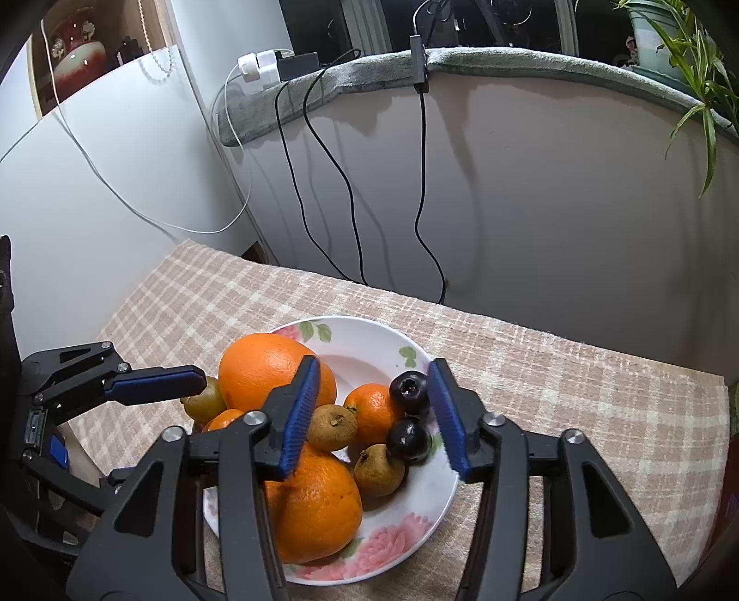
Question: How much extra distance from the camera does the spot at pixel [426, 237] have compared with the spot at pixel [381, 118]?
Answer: Roughly 11.0 cm.

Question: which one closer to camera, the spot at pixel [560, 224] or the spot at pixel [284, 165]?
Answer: I'd say the spot at pixel [560, 224].

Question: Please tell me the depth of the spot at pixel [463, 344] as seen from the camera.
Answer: I'd estimate 20.2 cm.

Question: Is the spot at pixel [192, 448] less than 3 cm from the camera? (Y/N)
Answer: N

